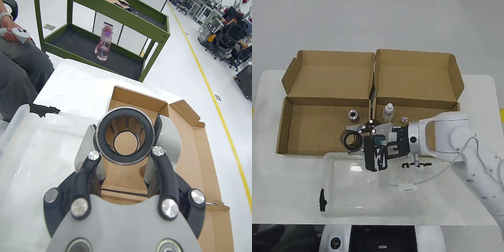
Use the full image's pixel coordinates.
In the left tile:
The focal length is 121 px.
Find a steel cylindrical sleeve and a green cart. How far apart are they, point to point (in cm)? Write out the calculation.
Steel cylindrical sleeve: pixel (125, 137), depth ≈ 41.4 cm
Green cart: pixel (104, 34), depth ≈ 72.3 cm
Offset in the image plane ≈ 61.3 cm
Depth offset = 72.3 - 41.4 = 30.9 cm
Total distance = √(offset in the image plane² + depth offset²) = √(61.3² + 30.9²) = 68.6 cm
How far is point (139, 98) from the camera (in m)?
0.46
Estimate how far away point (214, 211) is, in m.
0.39
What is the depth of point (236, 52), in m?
3.05
